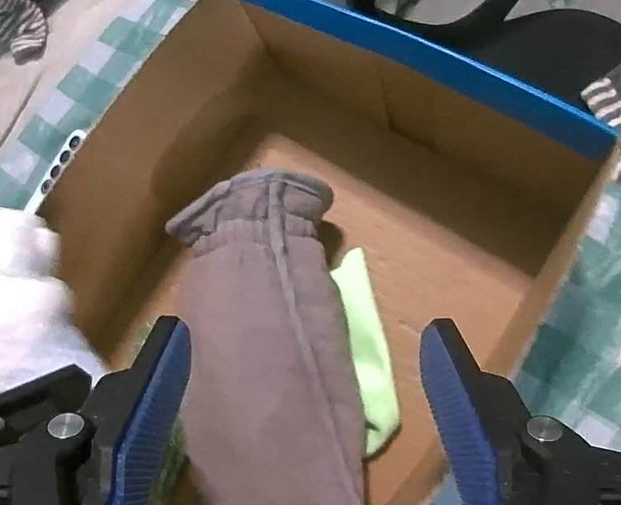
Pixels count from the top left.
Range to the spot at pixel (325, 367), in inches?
Somewhere near 9.9 in.
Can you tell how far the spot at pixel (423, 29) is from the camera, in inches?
22.7 in.
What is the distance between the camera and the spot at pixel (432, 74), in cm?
Somewhere near 21.8 cm.
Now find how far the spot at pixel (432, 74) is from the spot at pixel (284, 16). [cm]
Estimated: 9.2 cm.
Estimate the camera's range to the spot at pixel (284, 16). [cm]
It's about 25.3 cm away.
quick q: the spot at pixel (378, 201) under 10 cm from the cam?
no
